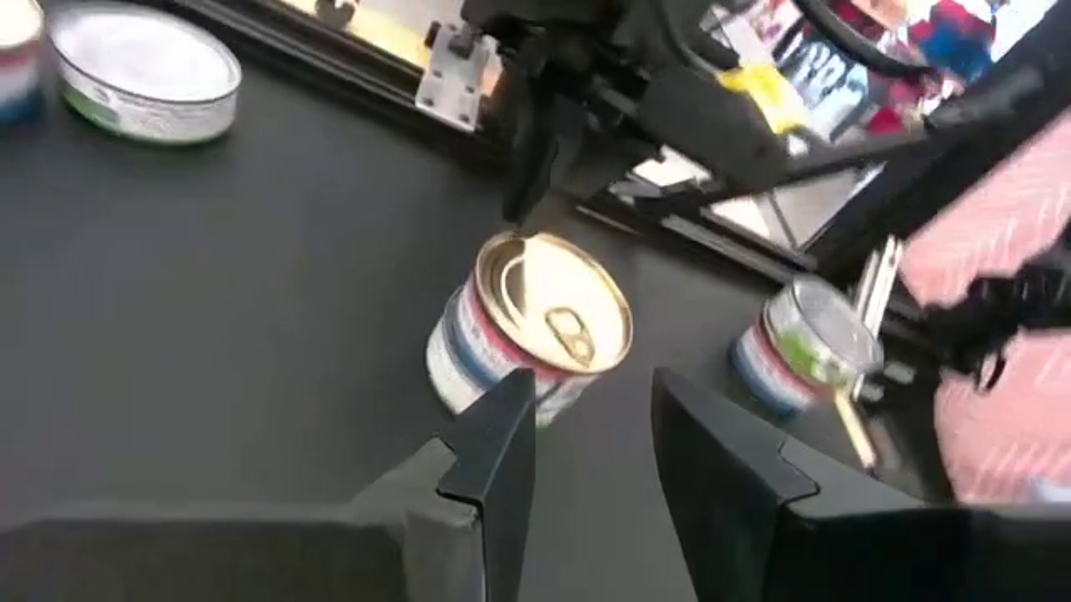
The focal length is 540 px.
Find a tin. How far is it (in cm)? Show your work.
Pixel: (538, 315)
Endpoints: (456, 292), (594, 379)
Size in pixels = sqrt((594 - 456)^2 + (379 - 292)^2) = 163 px
True size: about 7.9 cm
Depth = focal length * true size / size in pixels = 540 * 7.9 / 163 = 26.2 cm
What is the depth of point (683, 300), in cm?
46.6
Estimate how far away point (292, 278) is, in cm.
28.9
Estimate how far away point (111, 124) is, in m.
0.285
